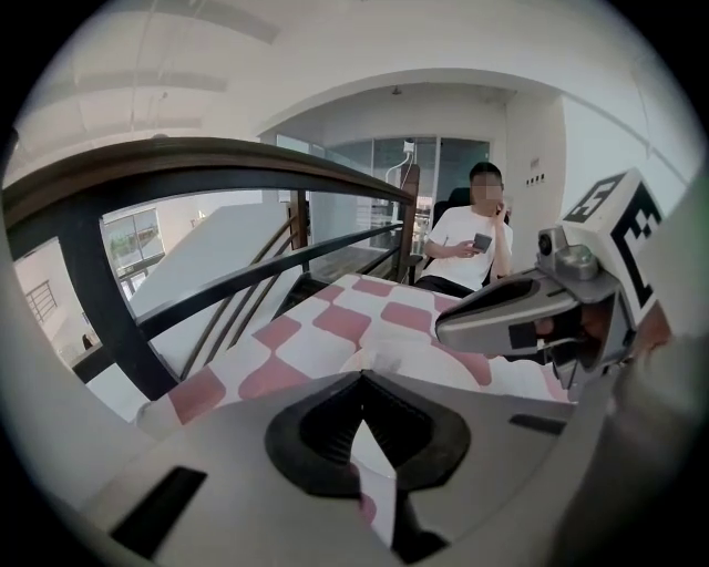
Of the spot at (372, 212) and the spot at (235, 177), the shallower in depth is the spot at (235, 177).
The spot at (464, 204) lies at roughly 0.933 m from the camera.
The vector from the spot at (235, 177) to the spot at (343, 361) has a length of 0.310 m.
